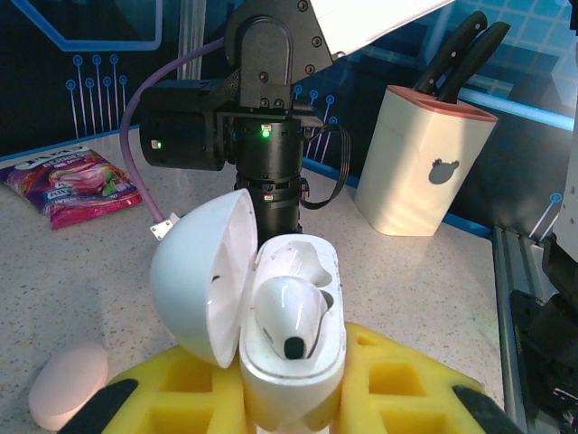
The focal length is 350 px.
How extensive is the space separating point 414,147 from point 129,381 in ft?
1.572

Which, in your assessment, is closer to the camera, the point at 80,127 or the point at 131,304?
the point at 131,304

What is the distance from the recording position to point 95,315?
0.324m

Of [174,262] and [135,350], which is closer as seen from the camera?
[174,262]

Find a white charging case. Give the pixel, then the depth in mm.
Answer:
[290,366], 63 mm

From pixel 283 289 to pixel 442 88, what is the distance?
0.544 m

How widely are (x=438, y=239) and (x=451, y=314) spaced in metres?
0.180

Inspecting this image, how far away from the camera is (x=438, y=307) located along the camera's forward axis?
0.430 meters

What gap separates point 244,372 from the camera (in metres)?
0.066

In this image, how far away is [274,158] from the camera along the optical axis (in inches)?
10.63

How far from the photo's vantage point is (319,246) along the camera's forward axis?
8.9 centimetres

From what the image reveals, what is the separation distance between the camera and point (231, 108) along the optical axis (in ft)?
0.868

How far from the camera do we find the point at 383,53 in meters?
0.639

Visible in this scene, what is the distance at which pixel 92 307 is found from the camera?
0.330 m

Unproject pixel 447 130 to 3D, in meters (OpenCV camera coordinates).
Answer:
(0.211, -0.114, 0.465)

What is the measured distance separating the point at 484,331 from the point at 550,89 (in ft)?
1.344

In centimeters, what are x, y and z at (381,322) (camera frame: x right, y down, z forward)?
(10.3, 11.8, 39.0)

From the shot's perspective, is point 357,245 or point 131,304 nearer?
point 131,304
